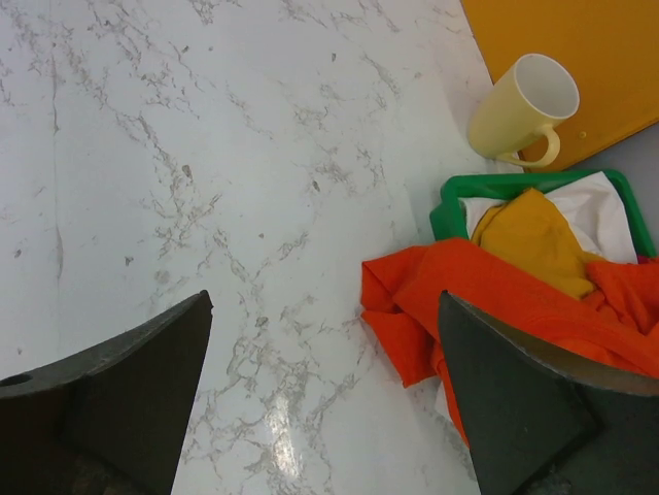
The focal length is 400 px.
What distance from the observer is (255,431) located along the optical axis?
0.336 metres

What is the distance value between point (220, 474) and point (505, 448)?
292 millimetres

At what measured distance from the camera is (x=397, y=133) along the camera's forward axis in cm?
47.2

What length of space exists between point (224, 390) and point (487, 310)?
0.755 feet

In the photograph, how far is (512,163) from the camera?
0.465 meters

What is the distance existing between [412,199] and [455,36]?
27.1 centimetres

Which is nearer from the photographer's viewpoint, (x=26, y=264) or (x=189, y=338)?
(x=189, y=338)

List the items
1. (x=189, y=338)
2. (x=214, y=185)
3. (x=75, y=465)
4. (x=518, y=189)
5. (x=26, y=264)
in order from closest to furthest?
(x=75, y=465) → (x=189, y=338) → (x=26, y=264) → (x=214, y=185) → (x=518, y=189)

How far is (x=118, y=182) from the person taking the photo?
36.8 cm

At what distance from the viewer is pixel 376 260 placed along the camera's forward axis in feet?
1.331

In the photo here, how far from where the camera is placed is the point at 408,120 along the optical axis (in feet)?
1.579

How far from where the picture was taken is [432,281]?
358 mm

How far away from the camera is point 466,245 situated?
0.364 metres

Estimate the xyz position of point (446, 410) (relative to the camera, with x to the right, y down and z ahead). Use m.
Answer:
(0.101, 0.138, 0.340)

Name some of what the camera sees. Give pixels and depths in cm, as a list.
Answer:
- green basket [494,188]: 41.8 cm

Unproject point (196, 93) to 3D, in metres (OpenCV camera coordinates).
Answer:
(-0.137, -0.161, 0.417)

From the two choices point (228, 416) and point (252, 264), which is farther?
point (252, 264)

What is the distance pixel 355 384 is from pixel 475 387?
0.895 ft
